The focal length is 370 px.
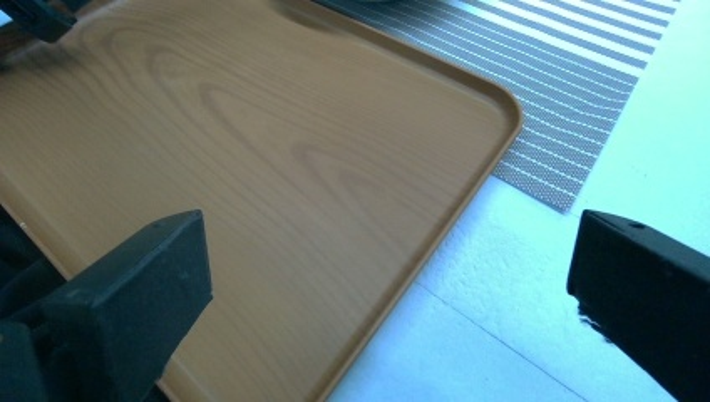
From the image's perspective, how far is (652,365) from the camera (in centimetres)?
7.0

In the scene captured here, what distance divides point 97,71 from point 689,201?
16.80 inches

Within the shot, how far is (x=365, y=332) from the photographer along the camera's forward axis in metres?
0.175

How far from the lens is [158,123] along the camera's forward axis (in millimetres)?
258

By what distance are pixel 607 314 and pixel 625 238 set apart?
0.72 inches

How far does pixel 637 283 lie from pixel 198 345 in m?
0.178

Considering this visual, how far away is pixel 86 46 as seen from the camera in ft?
1.007

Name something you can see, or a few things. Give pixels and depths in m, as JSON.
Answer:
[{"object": "tray", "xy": [250, 168], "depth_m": 0.234}, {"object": "placemat", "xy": [570, 82], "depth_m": 0.274}]

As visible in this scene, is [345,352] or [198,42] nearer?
[345,352]

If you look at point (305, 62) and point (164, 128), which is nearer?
point (164, 128)

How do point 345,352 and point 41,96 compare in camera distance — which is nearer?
point 345,352

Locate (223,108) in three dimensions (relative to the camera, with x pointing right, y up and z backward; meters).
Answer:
(-0.095, 0.067, -0.264)

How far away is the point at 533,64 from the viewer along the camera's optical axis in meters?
0.285

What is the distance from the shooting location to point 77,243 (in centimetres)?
20.8

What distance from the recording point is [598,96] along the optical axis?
0.266m

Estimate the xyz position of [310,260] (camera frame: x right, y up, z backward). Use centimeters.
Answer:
(-2.4, -3.3, -20.0)

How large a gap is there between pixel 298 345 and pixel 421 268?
72 millimetres

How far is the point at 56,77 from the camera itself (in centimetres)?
28.6
